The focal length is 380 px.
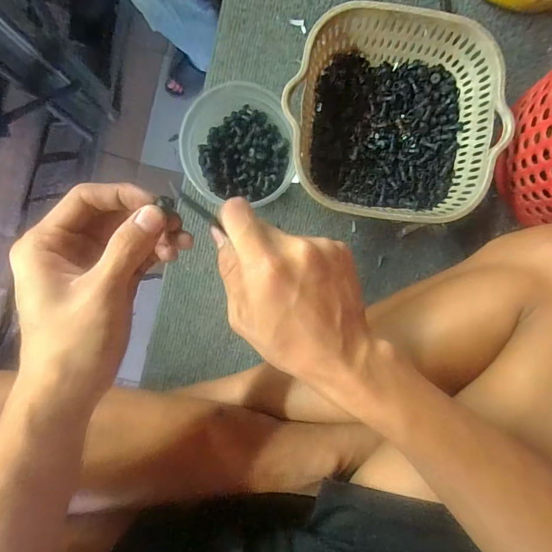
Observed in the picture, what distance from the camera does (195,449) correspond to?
0.34 metres

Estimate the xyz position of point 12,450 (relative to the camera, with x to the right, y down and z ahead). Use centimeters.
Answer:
(-14.3, 9.5, 21.2)

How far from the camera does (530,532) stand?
9.14 inches

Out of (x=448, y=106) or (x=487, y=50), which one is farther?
(x=448, y=106)

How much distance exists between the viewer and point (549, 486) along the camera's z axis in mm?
240

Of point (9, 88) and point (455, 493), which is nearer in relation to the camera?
point (455, 493)

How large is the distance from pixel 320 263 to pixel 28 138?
1309mm

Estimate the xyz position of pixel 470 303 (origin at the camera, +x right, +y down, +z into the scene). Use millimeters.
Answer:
(154, 22, 302)

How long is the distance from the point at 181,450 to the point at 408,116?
410 millimetres

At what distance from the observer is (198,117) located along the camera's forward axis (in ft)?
1.27

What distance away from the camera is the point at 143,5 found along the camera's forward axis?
861 millimetres

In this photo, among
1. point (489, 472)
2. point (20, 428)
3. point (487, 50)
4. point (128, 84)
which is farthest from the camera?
point (128, 84)

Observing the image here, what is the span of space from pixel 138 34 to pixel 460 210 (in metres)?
1.41

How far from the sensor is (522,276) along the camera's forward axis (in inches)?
11.55

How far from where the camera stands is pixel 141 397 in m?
0.34

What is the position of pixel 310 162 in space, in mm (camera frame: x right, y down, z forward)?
(37, -121, 409)

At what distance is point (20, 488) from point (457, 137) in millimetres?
472

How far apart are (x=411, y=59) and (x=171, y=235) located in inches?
13.26

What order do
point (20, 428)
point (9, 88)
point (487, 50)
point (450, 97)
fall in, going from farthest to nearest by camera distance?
point (9, 88), point (450, 97), point (487, 50), point (20, 428)

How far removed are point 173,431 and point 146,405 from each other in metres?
0.03

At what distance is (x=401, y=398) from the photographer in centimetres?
23.9

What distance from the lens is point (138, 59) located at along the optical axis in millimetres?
1385
